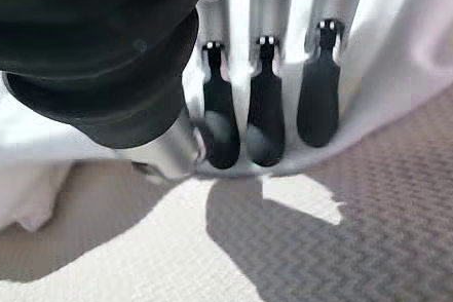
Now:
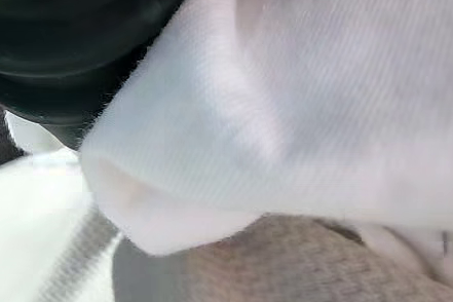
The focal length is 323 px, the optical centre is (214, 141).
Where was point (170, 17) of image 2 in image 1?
moved
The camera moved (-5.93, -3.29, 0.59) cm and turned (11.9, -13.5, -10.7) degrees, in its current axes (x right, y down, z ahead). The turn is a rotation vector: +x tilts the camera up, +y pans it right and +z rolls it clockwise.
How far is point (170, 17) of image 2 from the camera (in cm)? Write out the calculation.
Same point in image 1: it moved, so can't triangulate
Depth ≈ 5.4 cm
